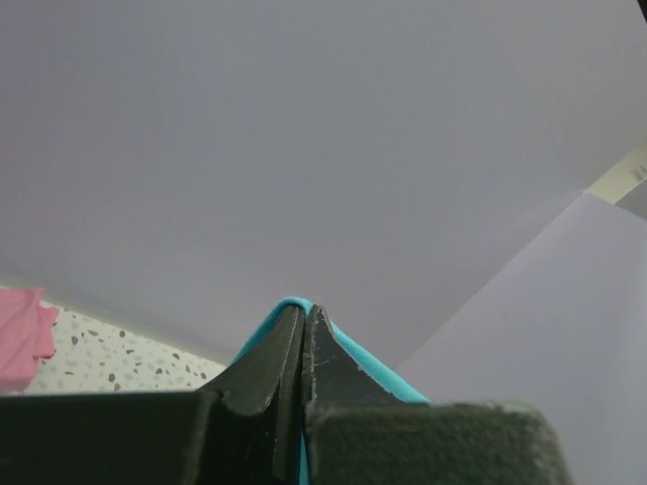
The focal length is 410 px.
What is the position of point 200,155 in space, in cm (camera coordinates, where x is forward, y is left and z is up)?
(75.8, 22.9, 16.3)

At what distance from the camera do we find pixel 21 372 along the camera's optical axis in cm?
56.6

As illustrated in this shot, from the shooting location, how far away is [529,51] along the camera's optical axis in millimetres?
777

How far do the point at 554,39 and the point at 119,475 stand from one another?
96.9cm

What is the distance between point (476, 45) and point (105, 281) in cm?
87.8

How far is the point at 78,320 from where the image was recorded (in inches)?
32.35

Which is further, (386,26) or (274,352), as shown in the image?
(386,26)

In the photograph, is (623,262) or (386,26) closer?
(386,26)

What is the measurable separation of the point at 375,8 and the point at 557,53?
0.391 meters

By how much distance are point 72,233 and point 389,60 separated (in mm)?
685

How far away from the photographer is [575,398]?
2.769 feet

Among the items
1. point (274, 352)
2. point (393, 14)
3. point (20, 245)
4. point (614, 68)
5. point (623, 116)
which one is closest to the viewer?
point (274, 352)

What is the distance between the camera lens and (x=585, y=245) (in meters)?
0.954

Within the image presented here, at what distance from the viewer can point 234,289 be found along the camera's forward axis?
93.7 centimetres

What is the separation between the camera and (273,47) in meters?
0.687

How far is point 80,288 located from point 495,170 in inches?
37.16

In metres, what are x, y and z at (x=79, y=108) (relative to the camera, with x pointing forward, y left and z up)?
(0.672, 0.405, 0.222)

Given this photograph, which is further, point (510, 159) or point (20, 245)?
point (510, 159)

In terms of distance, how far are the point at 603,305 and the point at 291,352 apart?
1.003m

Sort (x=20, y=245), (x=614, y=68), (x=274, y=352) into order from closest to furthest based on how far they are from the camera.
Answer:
1. (x=274, y=352)
2. (x=20, y=245)
3. (x=614, y=68)

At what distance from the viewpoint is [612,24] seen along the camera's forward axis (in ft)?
2.565

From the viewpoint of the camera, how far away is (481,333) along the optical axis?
1076 mm

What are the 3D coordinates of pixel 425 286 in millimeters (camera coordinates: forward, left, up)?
(1072, -270, -116)
